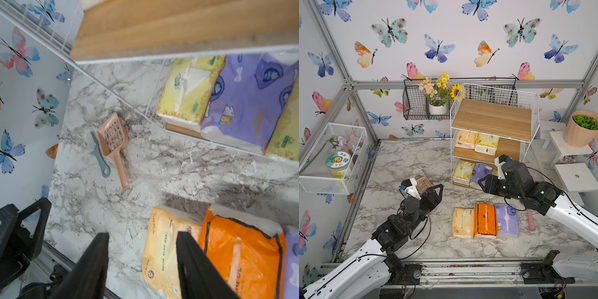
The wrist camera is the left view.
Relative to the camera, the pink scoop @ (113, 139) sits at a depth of 18.4 inches.
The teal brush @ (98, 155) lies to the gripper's left.
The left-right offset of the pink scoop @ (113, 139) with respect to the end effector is 2.8 inches to the left.
